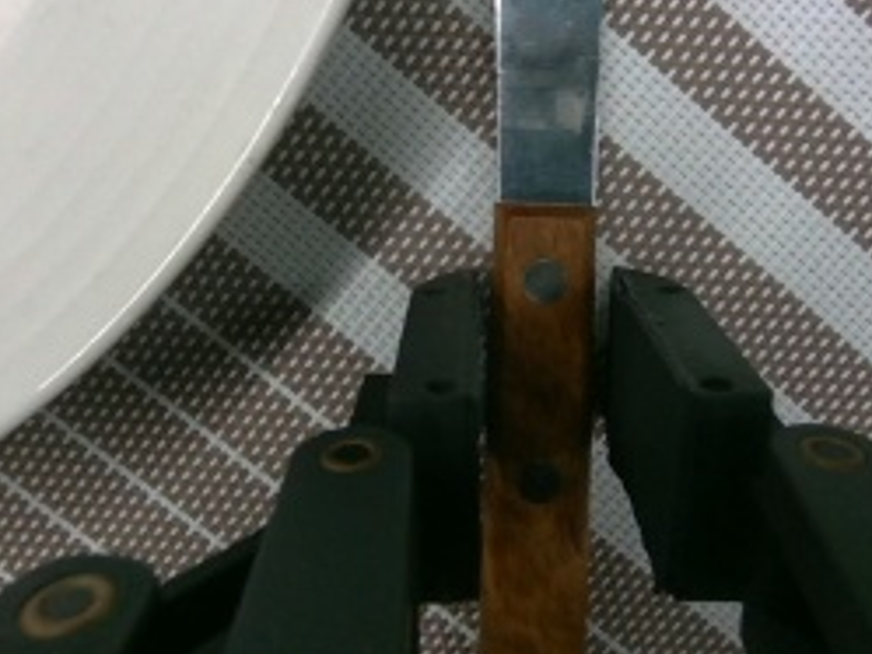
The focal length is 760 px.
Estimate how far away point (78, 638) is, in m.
0.05
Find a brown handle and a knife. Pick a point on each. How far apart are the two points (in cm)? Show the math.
Brown handle: pixel (537, 463), depth ≈ 9.5 cm
Knife: pixel (523, 536), depth ≈ 9.6 cm
Offset in the image plane ≈ 1.0 cm
Depth offset = 9.6 - 9.5 = 0.1 cm
Distance = √(offset in the image plane² + depth offset²) = √(1.0² + 0.1²) = 1.0 cm
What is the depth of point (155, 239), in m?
0.09
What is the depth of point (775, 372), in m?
0.11
